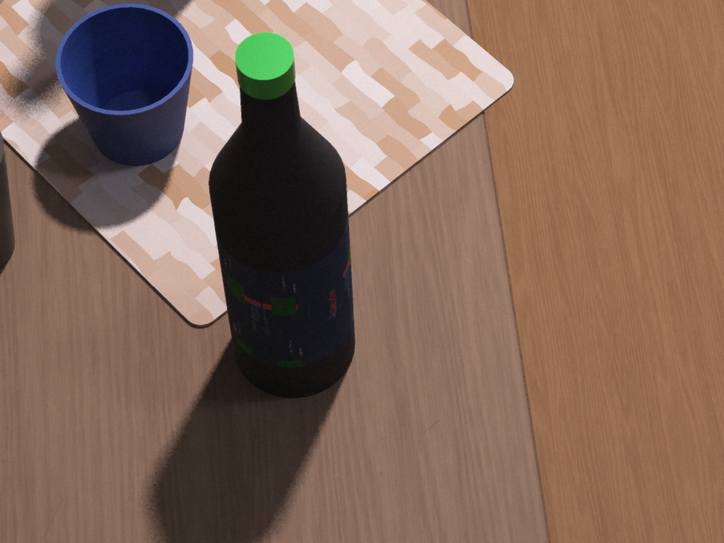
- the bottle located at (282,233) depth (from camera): 1.2 m.
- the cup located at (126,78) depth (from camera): 1.5 m.
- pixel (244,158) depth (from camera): 1.2 m.
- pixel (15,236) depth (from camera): 1.4 m.
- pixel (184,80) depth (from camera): 1.4 m.
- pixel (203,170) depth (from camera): 1.4 m.
